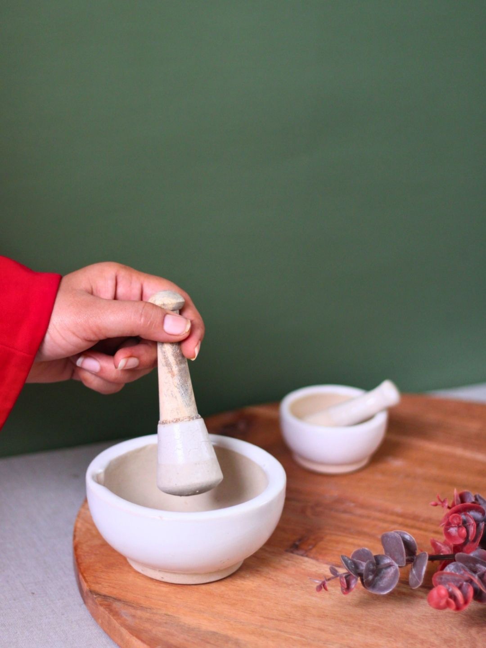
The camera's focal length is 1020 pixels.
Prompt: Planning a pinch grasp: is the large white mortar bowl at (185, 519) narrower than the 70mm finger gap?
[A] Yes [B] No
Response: B

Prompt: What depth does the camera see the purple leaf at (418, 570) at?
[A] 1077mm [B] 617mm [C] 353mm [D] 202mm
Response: B

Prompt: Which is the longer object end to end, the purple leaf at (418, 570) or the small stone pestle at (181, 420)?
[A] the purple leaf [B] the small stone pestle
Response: B

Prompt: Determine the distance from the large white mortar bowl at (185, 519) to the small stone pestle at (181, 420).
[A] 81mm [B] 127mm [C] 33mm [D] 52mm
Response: A

